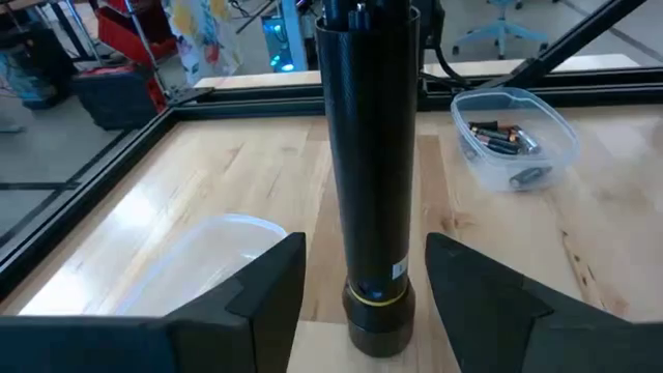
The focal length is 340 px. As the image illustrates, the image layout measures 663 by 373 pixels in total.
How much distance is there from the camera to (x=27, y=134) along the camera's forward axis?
2.427m

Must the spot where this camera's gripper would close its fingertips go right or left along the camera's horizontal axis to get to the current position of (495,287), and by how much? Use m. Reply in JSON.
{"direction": "right", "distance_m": 0.023}

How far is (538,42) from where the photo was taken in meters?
2.442

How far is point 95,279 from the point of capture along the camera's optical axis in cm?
30.3

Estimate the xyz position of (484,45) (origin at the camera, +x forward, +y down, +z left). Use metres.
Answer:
(2.550, -1.104, -1.149)

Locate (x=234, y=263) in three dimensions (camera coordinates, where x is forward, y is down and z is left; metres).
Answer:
(0.302, 0.067, 0.090)

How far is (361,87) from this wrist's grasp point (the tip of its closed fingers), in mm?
53

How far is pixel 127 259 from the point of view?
0.319 m

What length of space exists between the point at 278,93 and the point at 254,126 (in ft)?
0.236

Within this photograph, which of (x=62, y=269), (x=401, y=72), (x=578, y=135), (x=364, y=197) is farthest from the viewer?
(x=578, y=135)

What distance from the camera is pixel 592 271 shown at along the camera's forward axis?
252 mm

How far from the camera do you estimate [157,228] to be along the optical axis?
348 millimetres

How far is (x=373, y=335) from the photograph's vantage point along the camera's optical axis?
200 mm

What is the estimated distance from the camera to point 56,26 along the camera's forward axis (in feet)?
9.285

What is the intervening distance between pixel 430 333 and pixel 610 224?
0.631 feet

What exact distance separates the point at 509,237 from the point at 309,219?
0.181 meters

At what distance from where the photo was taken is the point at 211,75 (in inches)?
93.22

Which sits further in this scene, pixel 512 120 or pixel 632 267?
pixel 512 120

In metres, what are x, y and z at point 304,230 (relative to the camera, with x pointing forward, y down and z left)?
(0.321, 0.039, 0.029)

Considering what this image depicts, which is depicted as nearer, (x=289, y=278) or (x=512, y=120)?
(x=289, y=278)

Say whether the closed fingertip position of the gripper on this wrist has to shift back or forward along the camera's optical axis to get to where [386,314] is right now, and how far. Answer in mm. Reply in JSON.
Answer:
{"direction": "forward", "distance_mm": 82}

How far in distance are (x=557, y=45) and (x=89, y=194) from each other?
572 millimetres

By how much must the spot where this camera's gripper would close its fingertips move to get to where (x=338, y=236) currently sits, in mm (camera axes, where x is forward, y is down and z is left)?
(200, 24, 6)

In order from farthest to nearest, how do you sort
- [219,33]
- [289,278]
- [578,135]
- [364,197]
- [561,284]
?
[219,33] > [578,135] > [561,284] > [364,197] > [289,278]

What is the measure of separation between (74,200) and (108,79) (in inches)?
83.52

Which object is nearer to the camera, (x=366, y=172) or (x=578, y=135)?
(x=366, y=172)

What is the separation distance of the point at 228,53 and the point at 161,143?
2.332 metres
